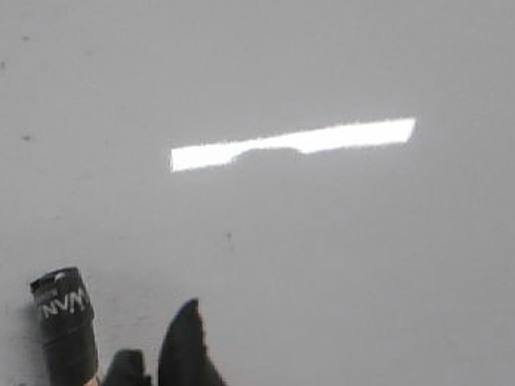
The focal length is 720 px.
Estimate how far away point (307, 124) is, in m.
0.290
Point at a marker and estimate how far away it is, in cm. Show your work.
Position in the image: (62, 300)
Opposite edges: (44, 354), (95, 344)
Size in the image = √((95 - 44)² + (354 - 344)²) = 52 px
True size ≈ 1.9 cm
Depth = focal length · true size / size in the image = 720 · 1.9 / 52 = 26.3 cm
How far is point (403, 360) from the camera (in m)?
0.298
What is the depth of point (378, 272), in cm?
29.5
